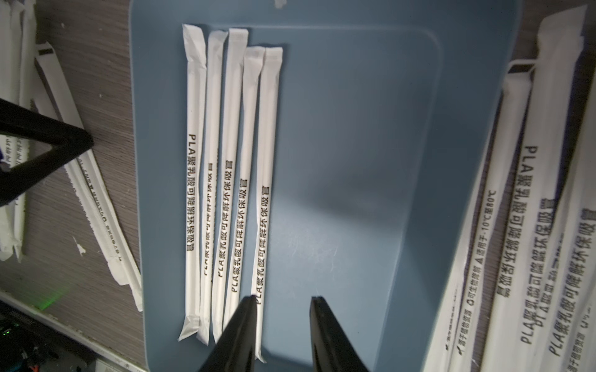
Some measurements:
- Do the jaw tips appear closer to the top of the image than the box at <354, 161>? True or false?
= False.
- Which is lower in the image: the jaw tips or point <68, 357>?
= Point <68, 357>.
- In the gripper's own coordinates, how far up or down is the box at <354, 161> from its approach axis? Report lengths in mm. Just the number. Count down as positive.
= -40
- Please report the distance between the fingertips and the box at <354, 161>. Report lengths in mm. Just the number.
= 90
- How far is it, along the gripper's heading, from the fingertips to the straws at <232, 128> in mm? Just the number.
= 88
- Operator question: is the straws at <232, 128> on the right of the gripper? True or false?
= False.
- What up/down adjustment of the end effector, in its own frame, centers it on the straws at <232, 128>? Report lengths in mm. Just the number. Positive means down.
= -56
